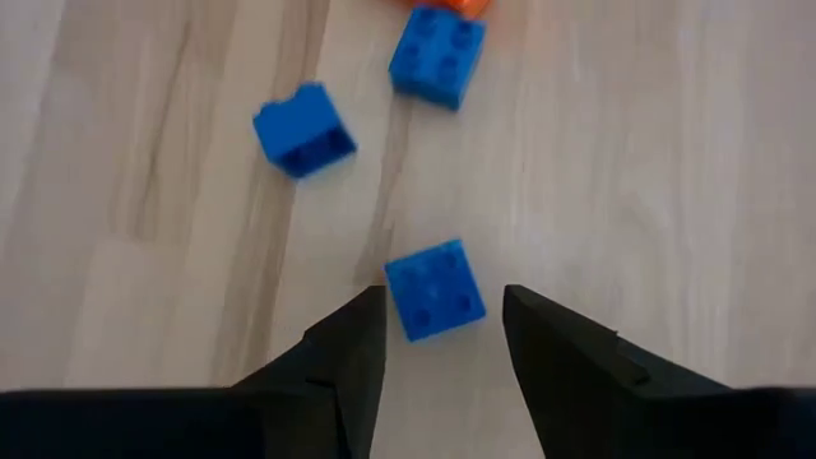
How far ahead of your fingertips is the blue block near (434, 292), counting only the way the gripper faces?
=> 4.0 cm
